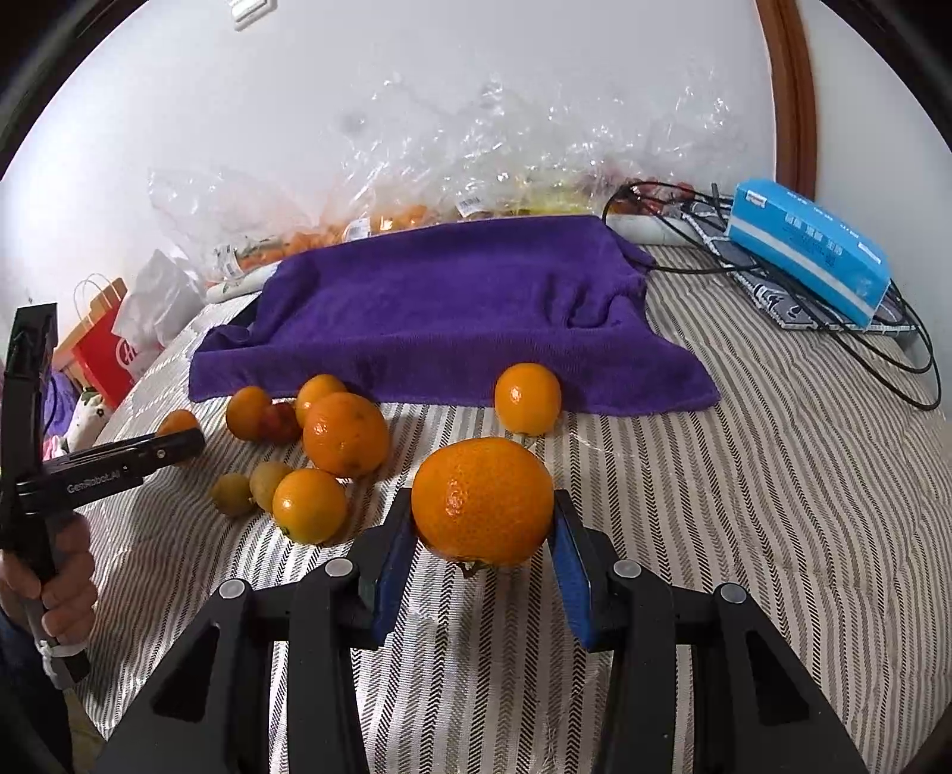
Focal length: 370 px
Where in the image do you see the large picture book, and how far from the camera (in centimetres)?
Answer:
No large picture book visible
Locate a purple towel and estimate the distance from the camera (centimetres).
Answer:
<453, 315>, 25.9 centimeters
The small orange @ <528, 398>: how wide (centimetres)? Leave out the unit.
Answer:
3.1
